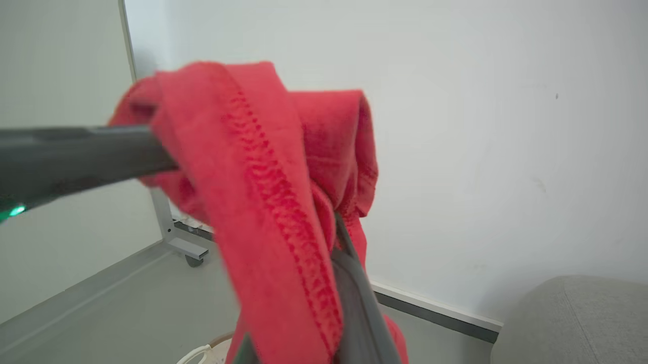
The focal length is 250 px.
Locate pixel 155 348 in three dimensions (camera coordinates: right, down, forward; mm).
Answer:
(-415, 366, 596)

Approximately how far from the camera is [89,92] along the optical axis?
2.023 feet

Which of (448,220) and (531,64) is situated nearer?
(531,64)

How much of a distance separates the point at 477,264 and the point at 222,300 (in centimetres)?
70.5

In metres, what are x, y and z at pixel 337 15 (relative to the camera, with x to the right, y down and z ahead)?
(0.030, -0.393, 0.515)

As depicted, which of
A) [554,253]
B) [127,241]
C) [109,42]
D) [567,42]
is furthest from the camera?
[127,241]

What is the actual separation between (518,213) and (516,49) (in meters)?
0.309

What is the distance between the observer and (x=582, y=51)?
0.370 meters

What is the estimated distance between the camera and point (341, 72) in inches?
21.88

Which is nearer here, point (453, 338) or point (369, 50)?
point (369, 50)

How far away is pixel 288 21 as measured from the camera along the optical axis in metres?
0.563

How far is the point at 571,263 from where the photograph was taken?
19.17 inches

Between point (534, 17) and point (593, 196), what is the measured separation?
0.335m

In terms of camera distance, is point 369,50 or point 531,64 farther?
point 369,50

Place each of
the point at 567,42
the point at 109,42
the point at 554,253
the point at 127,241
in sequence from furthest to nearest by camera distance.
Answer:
the point at 127,241 > the point at 109,42 > the point at 554,253 > the point at 567,42

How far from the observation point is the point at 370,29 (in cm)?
49.8

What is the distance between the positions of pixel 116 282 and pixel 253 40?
2.773 feet

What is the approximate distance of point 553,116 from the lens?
420 millimetres

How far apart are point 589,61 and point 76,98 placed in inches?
42.57

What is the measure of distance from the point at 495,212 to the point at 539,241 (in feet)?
0.350

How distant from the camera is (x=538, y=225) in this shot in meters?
0.492

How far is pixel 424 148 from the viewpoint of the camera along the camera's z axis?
53.8 centimetres

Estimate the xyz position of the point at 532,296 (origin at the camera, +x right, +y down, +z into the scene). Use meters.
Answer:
(0.355, 0.162, 0.405)
